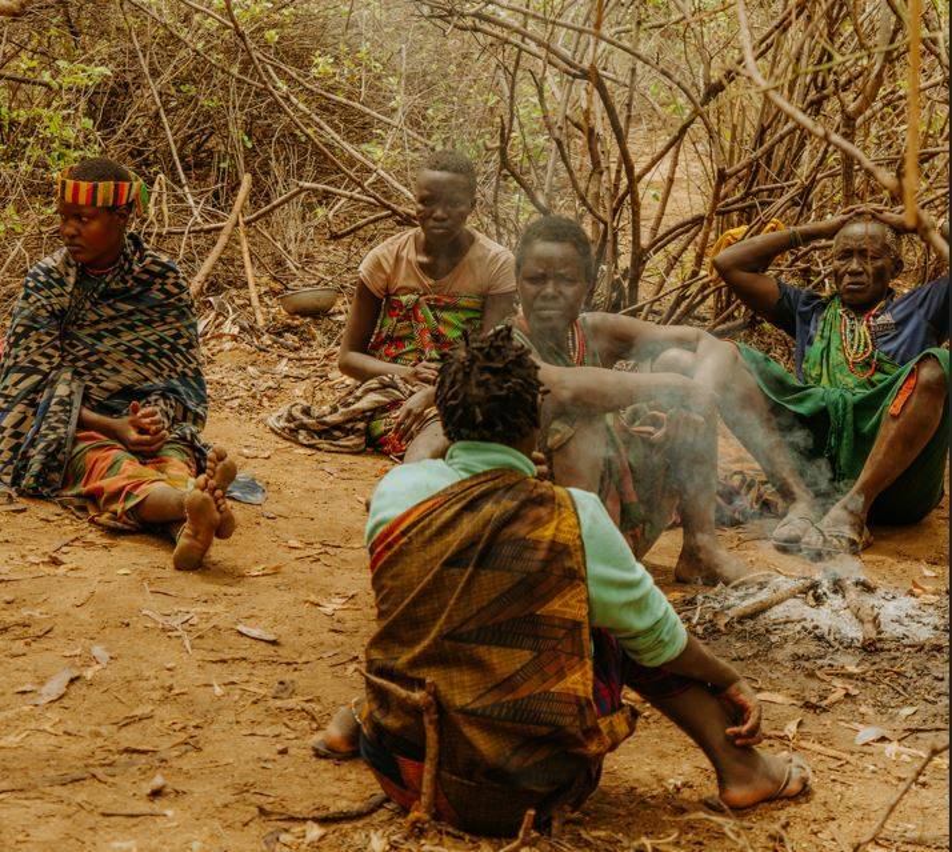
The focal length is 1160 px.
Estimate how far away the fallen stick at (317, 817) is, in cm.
262.3
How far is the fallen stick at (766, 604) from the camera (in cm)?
387.3
